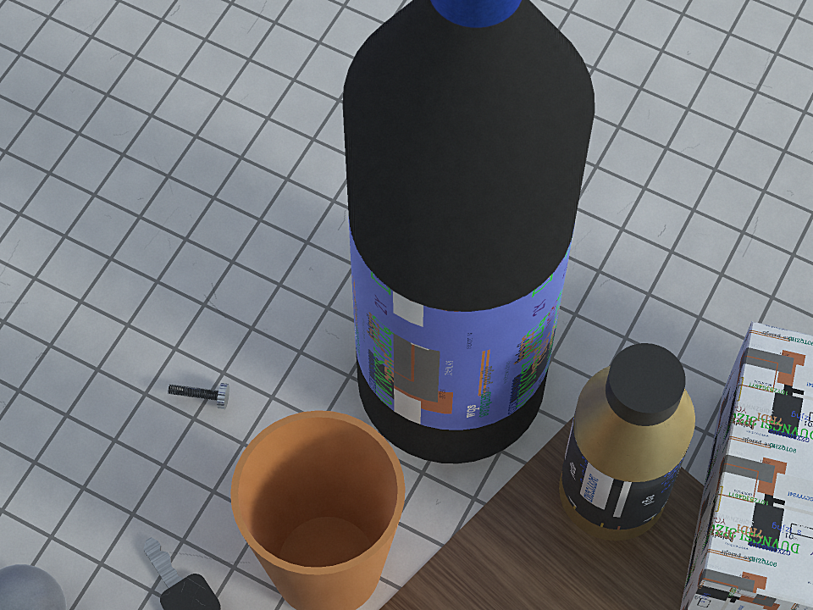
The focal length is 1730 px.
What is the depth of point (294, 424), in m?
0.699
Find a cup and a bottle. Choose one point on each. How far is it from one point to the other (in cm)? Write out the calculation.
Cup: pixel (319, 507), depth ≈ 76.5 cm
Bottle: pixel (627, 443), depth ≈ 68.8 cm
Difference across the image ≈ 13.1 cm
Depth difference = 76.5 - 68.8 = 7.7 cm
Distance = √(difference across the image² + depth difference²) = √(13.1² + 7.7²) = 15.2 cm
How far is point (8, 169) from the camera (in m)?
0.859
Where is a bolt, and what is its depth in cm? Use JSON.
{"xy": [203, 393], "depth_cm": 79.6}
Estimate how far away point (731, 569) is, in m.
0.687
